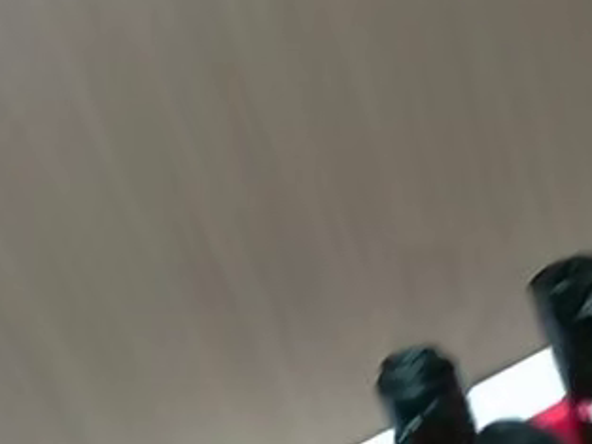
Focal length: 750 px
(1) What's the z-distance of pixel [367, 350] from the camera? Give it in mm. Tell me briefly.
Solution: The camera sees pixel [367, 350] at a depth of 561 millimetres.
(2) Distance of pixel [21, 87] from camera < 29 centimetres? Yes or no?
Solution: no
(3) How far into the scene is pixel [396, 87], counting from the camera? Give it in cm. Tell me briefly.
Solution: From where the picture was taken, pixel [396, 87] is about 52.3 centimetres away.
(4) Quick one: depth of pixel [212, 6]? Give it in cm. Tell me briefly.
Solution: In this image, the depth of pixel [212, 6] is roughly 47.7 centimetres.
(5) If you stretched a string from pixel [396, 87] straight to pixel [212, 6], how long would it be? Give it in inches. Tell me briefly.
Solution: Taking depth into account, pixel [396, 87] and pixel [212, 6] are 5.3 inches apart.
